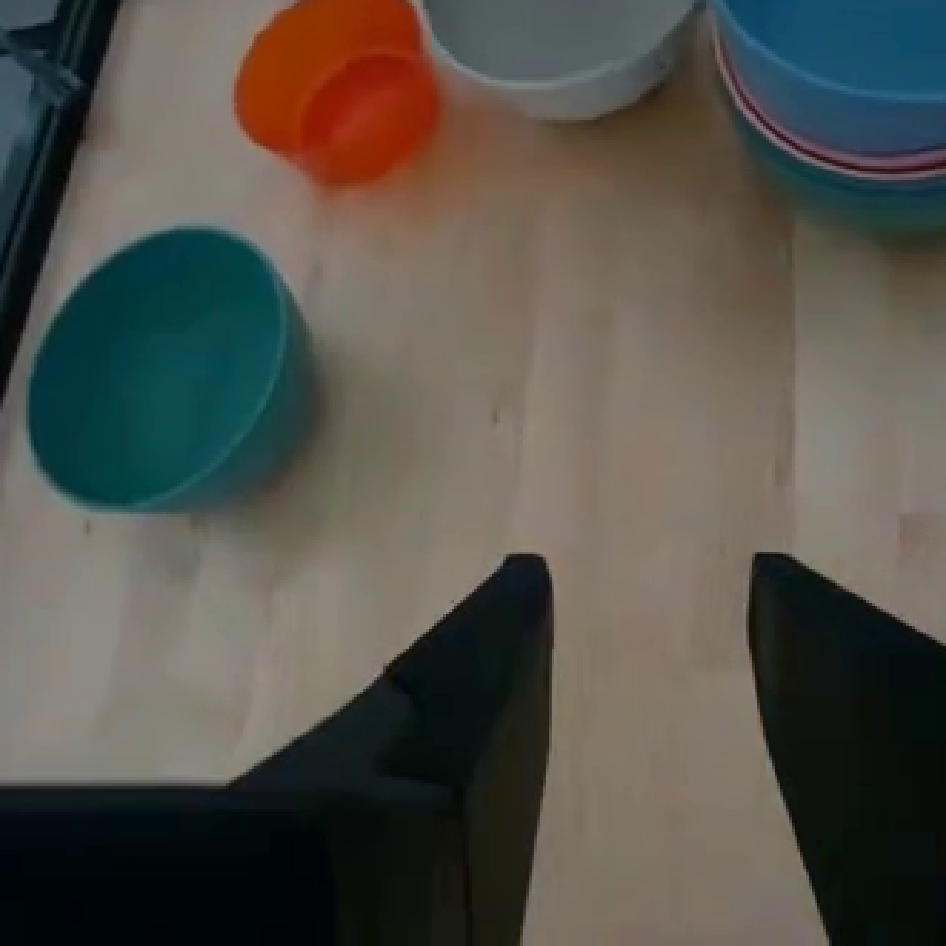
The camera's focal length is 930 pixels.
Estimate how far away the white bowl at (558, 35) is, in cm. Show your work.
Physical size ~ 13.1 cm
Opposite edges: (424, 18), (693, 18)
Size in pixels = 693 - 424 = 269 px
Distance from the camera = focal length * physical size / size in pixels = 930 * 13.1 / 269 = 45.3 cm
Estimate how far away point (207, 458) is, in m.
0.498
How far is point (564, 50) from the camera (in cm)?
46.3
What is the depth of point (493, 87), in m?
0.438
